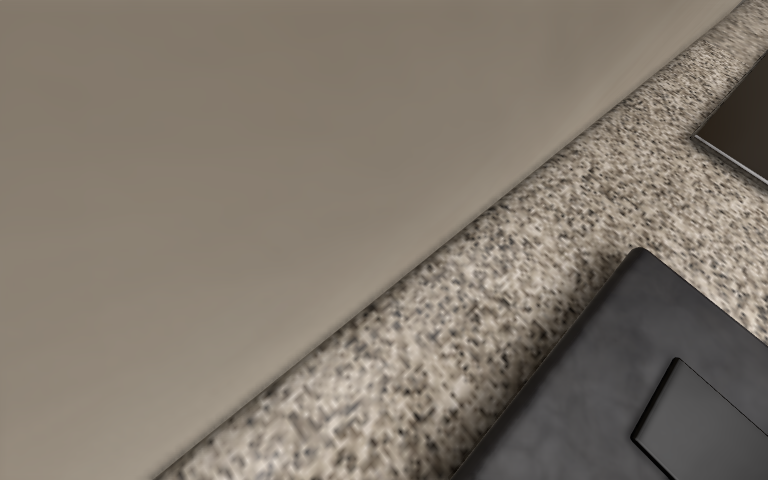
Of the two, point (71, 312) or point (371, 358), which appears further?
point (371, 358)

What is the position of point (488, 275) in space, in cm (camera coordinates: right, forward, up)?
(11.8, 35.2, -4.0)

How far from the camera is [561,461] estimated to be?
244 millimetres

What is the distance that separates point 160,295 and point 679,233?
56.8 cm

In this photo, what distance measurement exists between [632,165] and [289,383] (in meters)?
0.555

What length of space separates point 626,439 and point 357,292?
254 mm

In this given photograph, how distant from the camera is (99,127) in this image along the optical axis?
4.8 cm

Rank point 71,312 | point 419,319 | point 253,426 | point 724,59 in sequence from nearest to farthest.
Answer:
point 71,312 → point 253,426 → point 419,319 → point 724,59

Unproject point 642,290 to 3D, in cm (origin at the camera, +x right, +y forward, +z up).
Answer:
(27.2, 32.8, -5.3)

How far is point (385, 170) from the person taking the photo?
0.409 feet

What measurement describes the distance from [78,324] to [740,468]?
0.437 meters

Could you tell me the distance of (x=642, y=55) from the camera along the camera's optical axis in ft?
1.158

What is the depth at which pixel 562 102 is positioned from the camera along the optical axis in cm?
25.1

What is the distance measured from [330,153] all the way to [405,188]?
0.222 ft

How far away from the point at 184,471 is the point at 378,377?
164 mm

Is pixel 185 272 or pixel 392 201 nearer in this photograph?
pixel 185 272

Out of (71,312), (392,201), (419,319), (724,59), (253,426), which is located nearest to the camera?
(71,312)

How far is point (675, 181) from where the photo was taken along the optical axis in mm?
467

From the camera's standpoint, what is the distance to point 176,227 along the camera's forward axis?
0.239 feet

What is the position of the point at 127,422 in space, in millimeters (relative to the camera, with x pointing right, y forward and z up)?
(-110, 133, -78)

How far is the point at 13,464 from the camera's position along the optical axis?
3.87 inches

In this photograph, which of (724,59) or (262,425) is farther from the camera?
(724,59)

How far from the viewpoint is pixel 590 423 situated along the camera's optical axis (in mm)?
260
